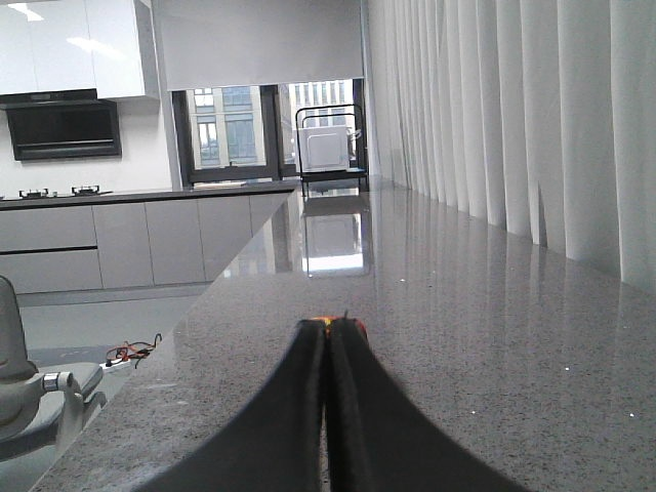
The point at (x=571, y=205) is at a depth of 91 cm.
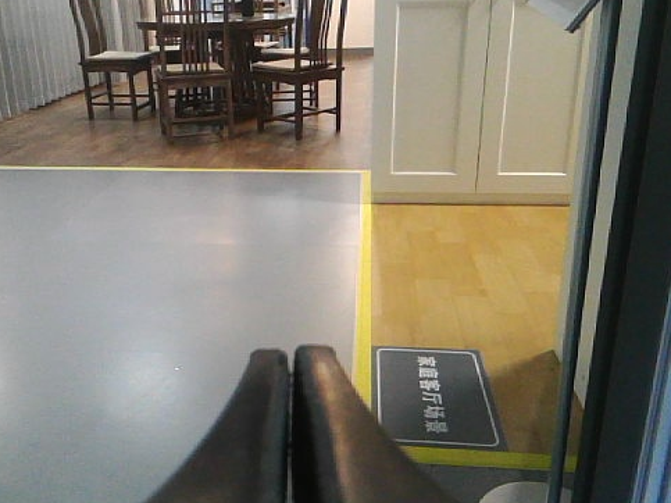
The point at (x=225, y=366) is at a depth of 192 cm.
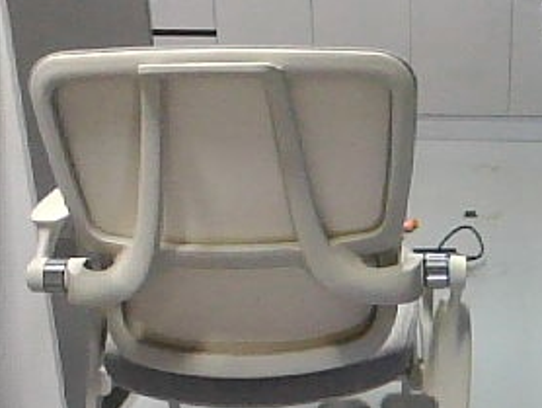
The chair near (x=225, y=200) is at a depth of 111 cm.
